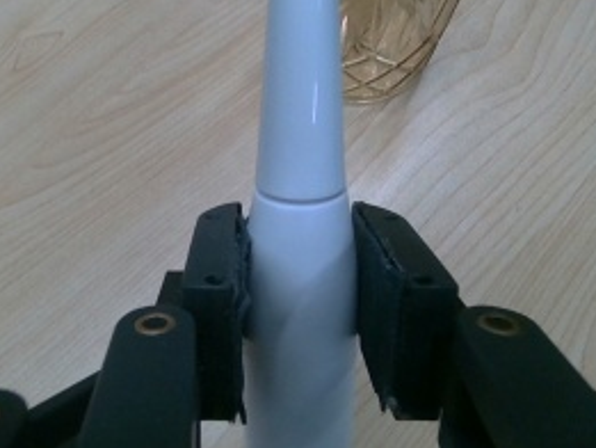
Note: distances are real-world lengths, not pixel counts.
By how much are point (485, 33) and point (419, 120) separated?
0.183 feet

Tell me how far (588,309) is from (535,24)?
0.133 metres

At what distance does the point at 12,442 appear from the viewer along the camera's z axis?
5.3 cm

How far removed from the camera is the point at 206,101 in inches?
9.21

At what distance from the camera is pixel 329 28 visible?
0.269 ft

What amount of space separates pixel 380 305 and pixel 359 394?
12.4 cm

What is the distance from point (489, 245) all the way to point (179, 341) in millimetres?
178

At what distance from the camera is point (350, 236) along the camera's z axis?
96 millimetres

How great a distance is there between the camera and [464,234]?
219 mm

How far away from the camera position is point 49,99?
9.15 inches

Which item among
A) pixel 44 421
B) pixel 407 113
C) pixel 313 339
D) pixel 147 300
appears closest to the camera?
pixel 44 421

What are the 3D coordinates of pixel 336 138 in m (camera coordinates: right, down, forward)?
(0.007, -0.015, 0.087)

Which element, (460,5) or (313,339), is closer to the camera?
(313,339)

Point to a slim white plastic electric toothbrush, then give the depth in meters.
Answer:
[300, 115], 0.084 meters

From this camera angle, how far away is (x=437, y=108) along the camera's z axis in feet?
0.765

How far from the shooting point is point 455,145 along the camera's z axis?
229 mm

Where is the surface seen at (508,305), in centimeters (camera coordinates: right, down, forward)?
(8.4, 3.3, 21.0)

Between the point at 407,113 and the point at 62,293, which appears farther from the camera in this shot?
the point at 407,113
